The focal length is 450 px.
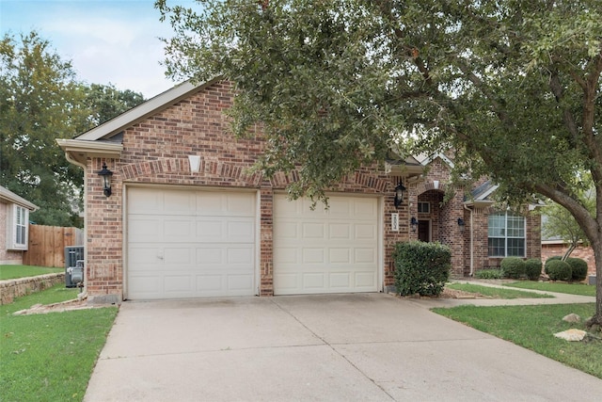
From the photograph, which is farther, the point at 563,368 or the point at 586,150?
the point at 586,150

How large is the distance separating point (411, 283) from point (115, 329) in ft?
19.9

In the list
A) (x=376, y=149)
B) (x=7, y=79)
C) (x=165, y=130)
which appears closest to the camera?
(x=376, y=149)

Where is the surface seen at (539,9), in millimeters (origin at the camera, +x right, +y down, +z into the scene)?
(3456, -2768, 6512)

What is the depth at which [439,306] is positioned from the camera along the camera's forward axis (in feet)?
29.2

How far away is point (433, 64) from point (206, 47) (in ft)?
11.8

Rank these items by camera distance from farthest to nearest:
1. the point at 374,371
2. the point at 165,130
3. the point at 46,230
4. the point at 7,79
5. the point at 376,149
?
the point at 7,79
the point at 46,230
the point at 165,130
the point at 376,149
the point at 374,371

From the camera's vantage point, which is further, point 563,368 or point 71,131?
point 71,131

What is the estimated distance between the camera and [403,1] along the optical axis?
6.76 meters

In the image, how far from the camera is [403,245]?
10000mm

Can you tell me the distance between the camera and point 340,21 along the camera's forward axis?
6.89m

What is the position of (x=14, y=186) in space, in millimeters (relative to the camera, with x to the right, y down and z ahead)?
(-16028, -790, 25141)

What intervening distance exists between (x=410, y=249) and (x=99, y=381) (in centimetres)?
697

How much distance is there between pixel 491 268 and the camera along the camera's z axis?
58.2 feet

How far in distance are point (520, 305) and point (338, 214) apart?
4.27m

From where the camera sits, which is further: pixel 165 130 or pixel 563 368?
pixel 165 130

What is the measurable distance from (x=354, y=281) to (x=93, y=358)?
21.1 ft

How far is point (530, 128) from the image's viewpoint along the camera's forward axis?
7246 mm

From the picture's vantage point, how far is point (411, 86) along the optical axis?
7312mm

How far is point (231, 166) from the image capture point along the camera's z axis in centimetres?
946

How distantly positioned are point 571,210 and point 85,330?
7.64 metres

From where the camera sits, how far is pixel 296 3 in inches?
250

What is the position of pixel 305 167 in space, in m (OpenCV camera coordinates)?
(0.06, -0.50, 6.68)
